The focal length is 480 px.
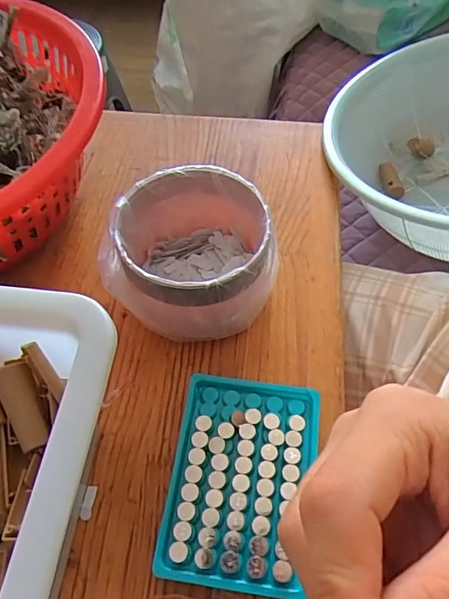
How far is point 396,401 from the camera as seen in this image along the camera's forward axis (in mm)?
132

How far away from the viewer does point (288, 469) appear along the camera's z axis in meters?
0.319

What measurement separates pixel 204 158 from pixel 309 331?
229 millimetres

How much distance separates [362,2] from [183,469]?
0.698 meters

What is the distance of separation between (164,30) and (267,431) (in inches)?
35.68

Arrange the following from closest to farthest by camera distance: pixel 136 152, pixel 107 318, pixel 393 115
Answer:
pixel 107 318
pixel 136 152
pixel 393 115

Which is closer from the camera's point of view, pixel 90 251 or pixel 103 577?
pixel 103 577

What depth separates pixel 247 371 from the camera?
37.9 centimetres

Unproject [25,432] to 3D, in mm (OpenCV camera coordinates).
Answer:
(-110, 74, 267)

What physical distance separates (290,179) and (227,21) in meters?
0.371

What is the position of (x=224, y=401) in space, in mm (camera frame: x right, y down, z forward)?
(0, 74, 351)

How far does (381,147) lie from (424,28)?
279 mm

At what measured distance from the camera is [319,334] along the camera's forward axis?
0.395m

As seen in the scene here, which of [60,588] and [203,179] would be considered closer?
[60,588]

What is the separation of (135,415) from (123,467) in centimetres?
3.8

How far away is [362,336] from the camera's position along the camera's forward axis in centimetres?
42.0

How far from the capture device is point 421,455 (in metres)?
0.121

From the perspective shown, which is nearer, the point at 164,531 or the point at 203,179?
the point at 164,531

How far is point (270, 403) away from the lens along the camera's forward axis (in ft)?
1.145

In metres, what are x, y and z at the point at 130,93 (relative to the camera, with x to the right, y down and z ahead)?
(-0.281, -0.616, 1.446)

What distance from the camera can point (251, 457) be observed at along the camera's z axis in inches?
12.76

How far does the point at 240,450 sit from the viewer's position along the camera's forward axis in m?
0.326

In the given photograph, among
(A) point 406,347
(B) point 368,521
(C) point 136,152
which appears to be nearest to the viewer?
(B) point 368,521
